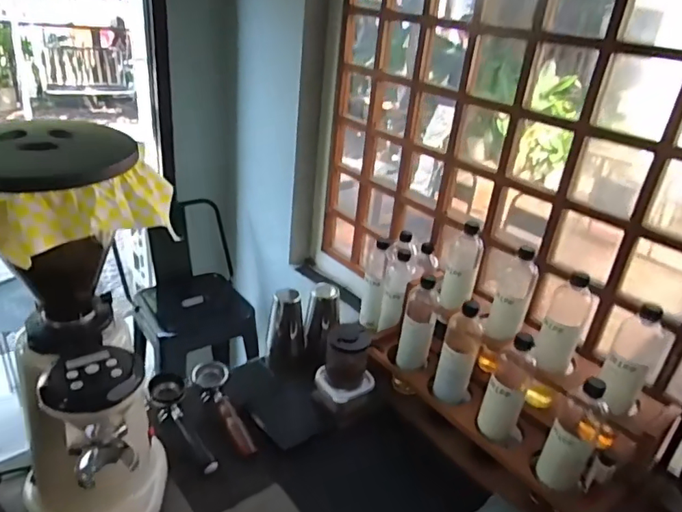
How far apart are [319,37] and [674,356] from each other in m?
1.12

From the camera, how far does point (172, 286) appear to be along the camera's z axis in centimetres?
174.1

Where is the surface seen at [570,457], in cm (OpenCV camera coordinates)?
(36.9, 32.4, 81.3)

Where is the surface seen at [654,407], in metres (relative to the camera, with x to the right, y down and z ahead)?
(0.541, 0.262, 0.874)

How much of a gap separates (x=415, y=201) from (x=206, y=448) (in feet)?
2.40

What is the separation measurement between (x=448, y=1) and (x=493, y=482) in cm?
97.6

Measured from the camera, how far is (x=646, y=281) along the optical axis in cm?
92.5

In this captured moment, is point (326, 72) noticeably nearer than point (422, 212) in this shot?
No

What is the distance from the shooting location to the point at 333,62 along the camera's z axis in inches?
54.83

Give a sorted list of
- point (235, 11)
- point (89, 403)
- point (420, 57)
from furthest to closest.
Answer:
point (235, 11) > point (420, 57) > point (89, 403)

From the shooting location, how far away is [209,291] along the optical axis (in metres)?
1.79

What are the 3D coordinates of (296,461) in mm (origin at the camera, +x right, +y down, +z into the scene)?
(-80, 370, 913)

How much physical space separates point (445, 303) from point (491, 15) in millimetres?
600

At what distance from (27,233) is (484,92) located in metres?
0.87

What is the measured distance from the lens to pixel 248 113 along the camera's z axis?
164.7 centimetres

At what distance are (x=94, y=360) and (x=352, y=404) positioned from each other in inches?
23.10

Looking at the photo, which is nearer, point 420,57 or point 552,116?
point 552,116

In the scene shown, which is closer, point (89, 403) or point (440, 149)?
point (89, 403)

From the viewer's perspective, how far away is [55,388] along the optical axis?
591 mm

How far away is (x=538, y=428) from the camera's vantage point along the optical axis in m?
0.94

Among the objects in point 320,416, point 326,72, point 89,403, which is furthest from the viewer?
point 326,72

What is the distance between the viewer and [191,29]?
5.176 feet

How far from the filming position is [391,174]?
1.32m
